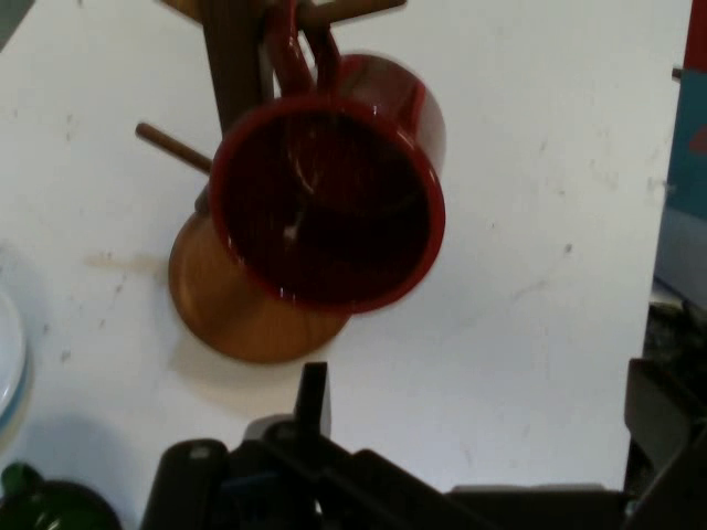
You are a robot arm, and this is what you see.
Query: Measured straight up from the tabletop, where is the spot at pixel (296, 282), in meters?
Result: 0.205
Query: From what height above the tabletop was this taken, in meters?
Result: 0.492
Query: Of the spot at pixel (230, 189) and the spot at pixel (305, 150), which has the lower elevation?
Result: spot at pixel (305, 150)
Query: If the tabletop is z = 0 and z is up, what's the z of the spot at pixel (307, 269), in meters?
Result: 0.195
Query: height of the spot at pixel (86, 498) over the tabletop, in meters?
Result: 0.059
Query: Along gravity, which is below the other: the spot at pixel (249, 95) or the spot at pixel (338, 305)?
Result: spot at pixel (338, 305)
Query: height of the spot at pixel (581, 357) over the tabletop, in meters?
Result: 0.000
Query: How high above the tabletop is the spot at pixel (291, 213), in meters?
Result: 0.188
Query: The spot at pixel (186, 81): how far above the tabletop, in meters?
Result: 0.000
